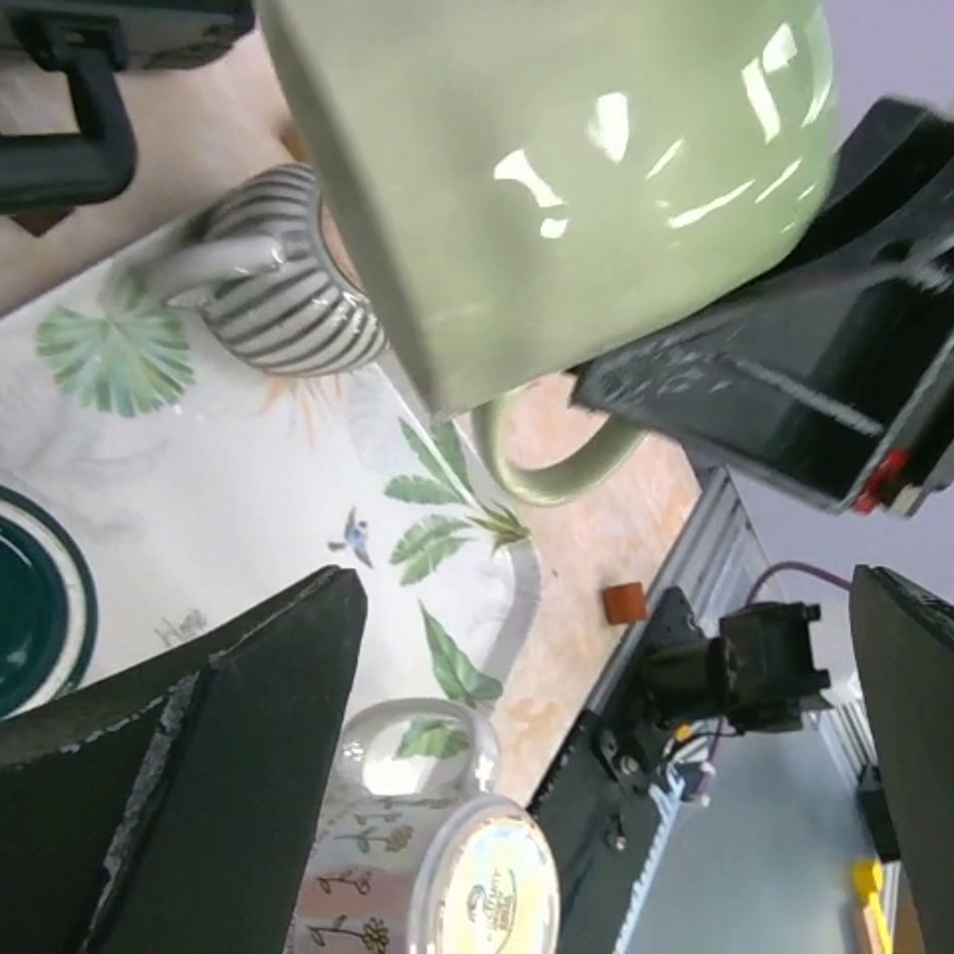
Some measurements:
**Question:** Were both items moved onto the same ray from the camera without changing their distances, which would be the occluder, the light green mug near (573, 150) or the white mug near (432, 875)?
**Answer:** The light green mug.

**Question:** Would the light green mug near (573, 150) take up less of the picture if it were relocated to the white mug near (432, 875)'s position?
**Answer:** Yes.

